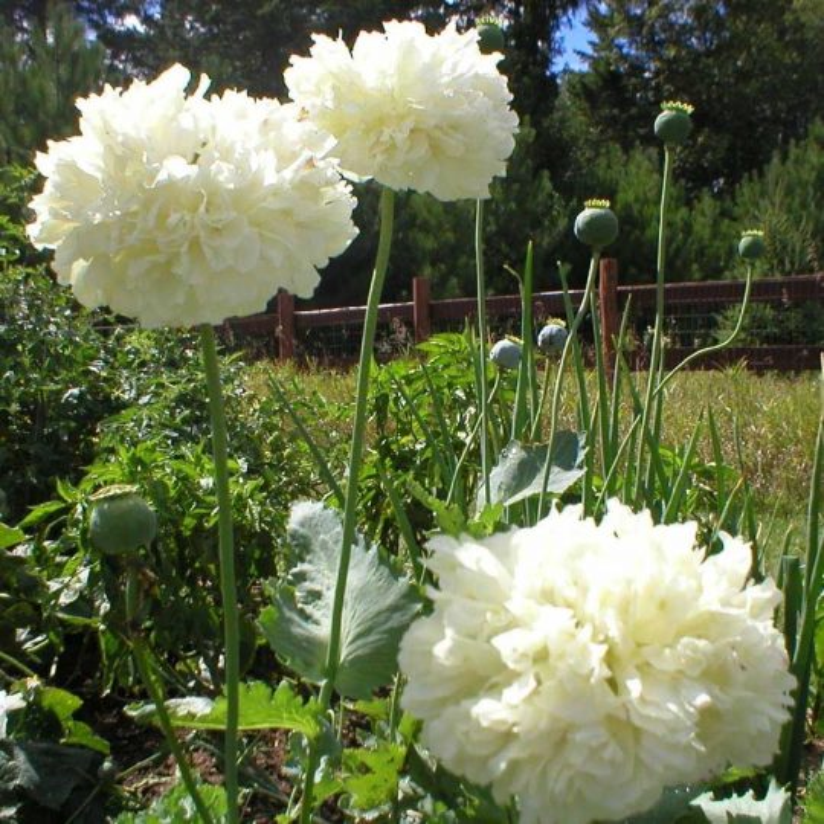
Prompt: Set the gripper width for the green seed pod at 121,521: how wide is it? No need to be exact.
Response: That'd be about 0.03 m.

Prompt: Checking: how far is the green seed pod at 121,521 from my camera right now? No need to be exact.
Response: I'd estimate 0.73 m.

